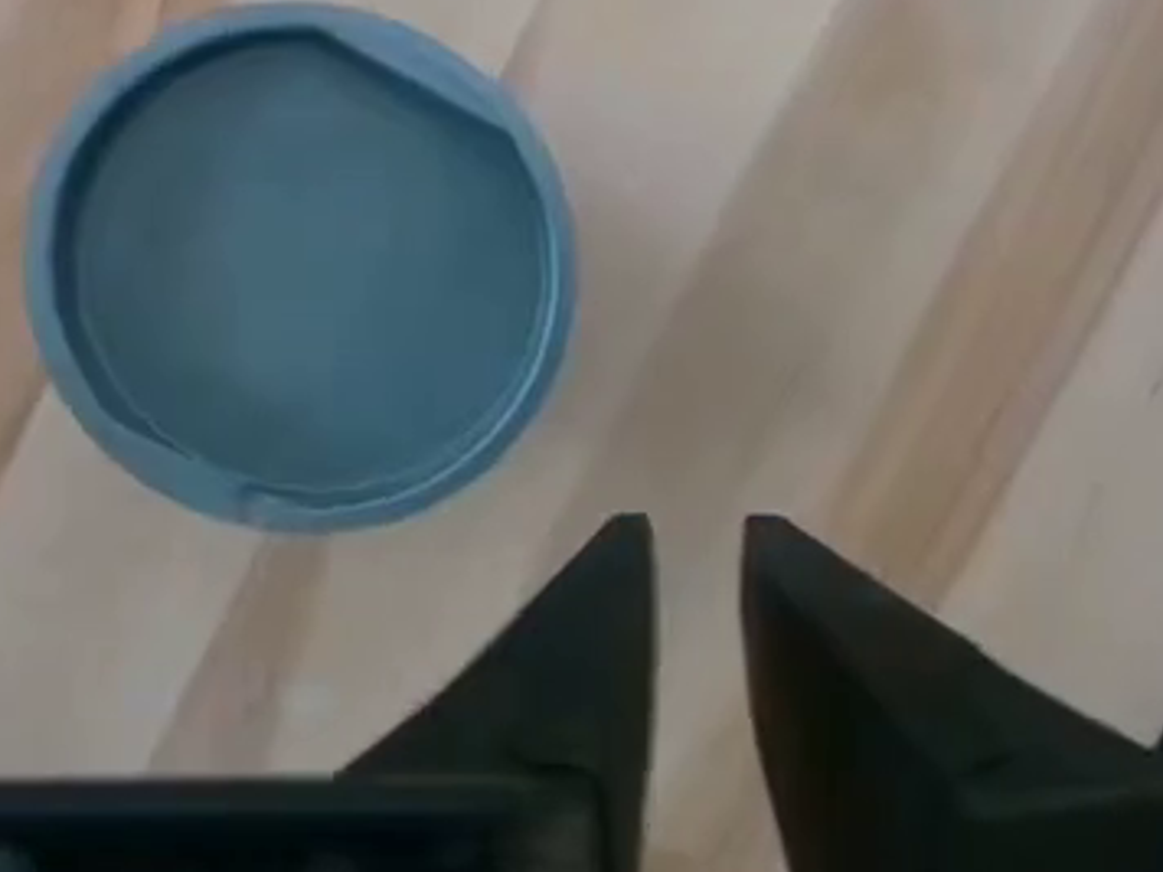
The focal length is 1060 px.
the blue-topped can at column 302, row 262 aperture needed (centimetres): 6.3
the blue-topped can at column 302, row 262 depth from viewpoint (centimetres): 13.3
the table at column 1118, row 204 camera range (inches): 8.2
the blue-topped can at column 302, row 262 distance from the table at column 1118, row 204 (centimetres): 16.1
